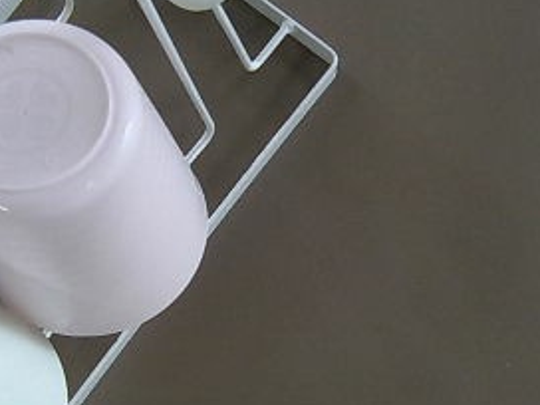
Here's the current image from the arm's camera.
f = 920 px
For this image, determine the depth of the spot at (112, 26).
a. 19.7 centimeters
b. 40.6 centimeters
b

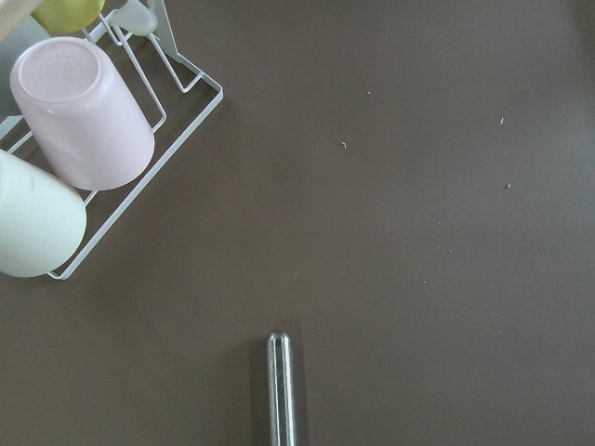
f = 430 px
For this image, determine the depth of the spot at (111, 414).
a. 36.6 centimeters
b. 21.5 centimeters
a

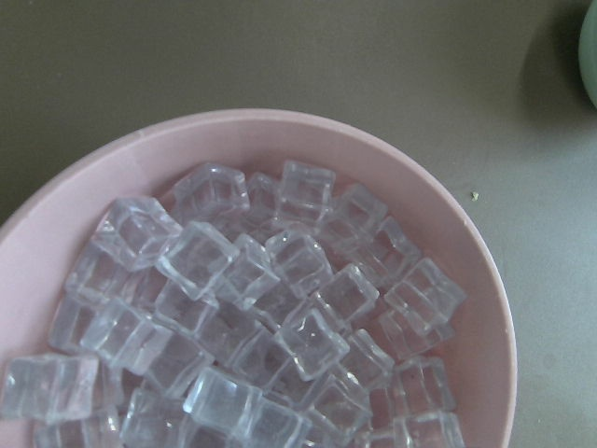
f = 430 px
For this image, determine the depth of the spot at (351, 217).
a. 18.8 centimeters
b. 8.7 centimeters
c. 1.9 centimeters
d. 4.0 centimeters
a

